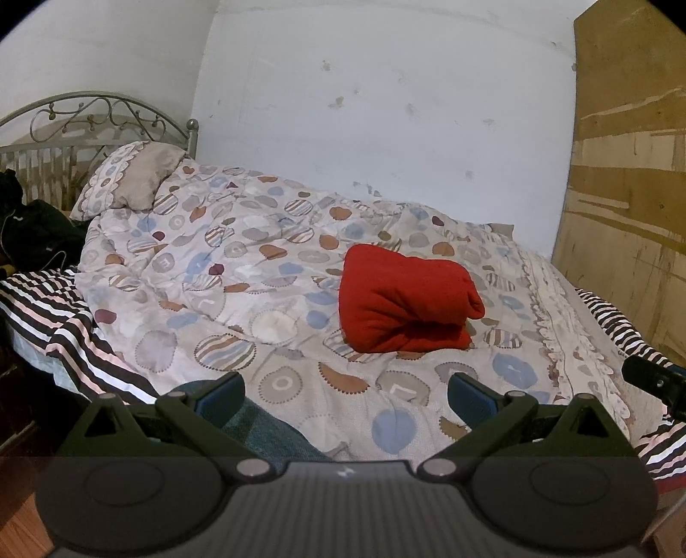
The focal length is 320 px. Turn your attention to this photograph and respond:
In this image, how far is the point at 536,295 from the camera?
692 millimetres

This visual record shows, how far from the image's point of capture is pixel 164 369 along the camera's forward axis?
1.132 feet

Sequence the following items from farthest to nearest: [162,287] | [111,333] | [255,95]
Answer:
[255,95]
[162,287]
[111,333]

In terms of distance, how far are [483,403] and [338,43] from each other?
6.600 ft

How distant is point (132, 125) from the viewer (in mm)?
1209

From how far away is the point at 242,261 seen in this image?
63.1cm

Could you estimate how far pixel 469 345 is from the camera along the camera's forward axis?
451 millimetres

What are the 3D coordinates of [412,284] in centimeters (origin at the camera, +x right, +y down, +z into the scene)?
(8.3, -1.7, 39.7)

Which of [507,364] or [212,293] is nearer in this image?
[507,364]

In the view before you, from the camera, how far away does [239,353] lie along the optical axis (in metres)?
0.37

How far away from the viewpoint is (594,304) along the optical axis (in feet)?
2.58

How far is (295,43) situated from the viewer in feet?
4.75

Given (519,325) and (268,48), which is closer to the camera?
(519,325)

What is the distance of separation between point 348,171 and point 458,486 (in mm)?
1803

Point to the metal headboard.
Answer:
(85, 111)

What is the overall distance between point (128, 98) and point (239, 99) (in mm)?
726

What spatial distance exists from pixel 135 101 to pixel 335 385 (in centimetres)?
176.2

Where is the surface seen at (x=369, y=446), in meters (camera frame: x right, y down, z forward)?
(0.022, 0.140, 0.280)
